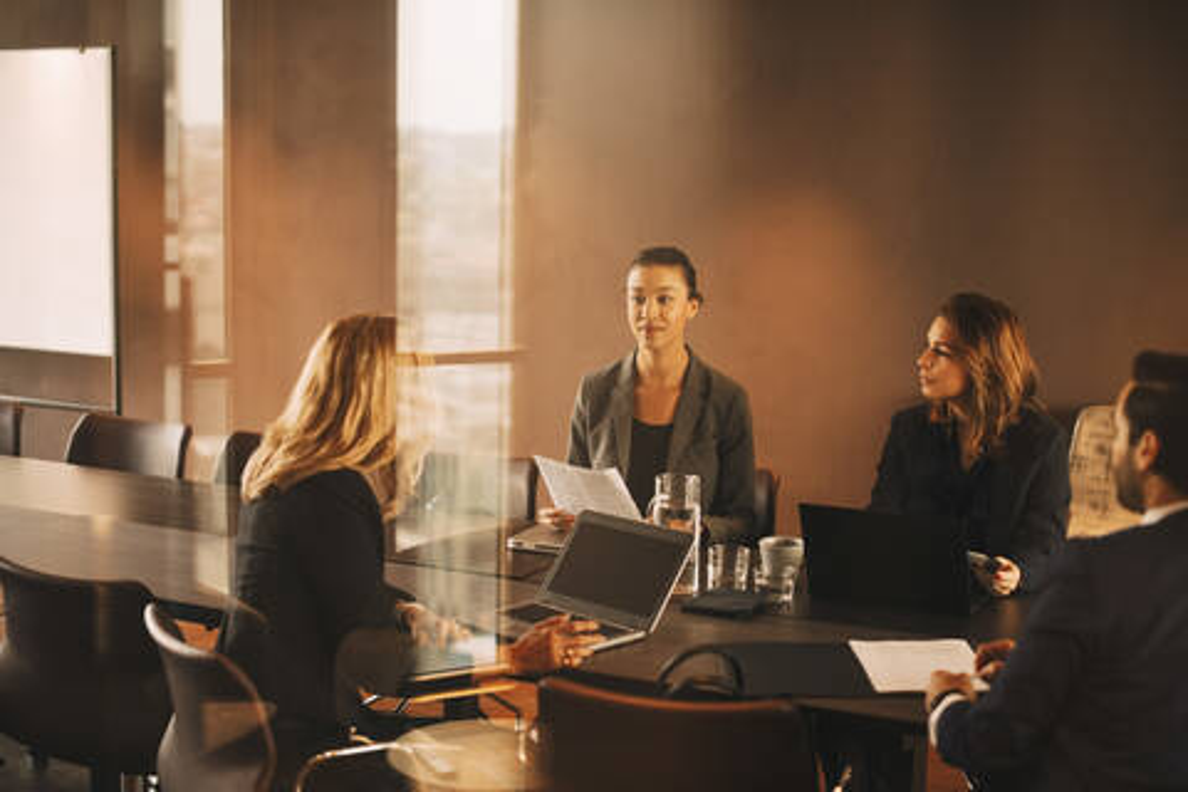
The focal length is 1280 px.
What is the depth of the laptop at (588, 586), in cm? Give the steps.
Edges: (507, 629), (693, 539)
Physical size ≈ 35.9 cm
Apparent size = √((693 − 507)² + (629 − 539)²) = 207 px
Depth = focal length × physical size ÷ apparent size = 1280 × 35.9 ÷ 207 = 222.0 cm
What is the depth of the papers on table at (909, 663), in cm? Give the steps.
Edges: (848, 642), (987, 686)
Physical size ≈ 23.2 cm
Apparent size = √((987 − 848)² + (686 − 642)²) = 146 px
Depth = focal length × physical size ÷ apparent size = 1280 × 23.2 ÷ 146 = 203.4 cm
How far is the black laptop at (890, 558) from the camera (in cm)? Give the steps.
Edges: (803, 550), (970, 568)
Physical size ≈ 30.2 cm
Apparent size = √((970 − 803)² + (568 − 550)²) = 168 px
Depth = focal length × physical size ÷ apparent size = 1280 × 30.2 ÷ 168 = 230.1 cm
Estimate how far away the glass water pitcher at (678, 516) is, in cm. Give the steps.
Edges: (675, 473), (675, 594)
Physical size ≈ 23.7 cm
Apparent size = 594 − 473 = 121 px
Depth = focal length × physical size ÷ apparent size = 1280 × 23.7 ÷ 121 = 250.7 cm
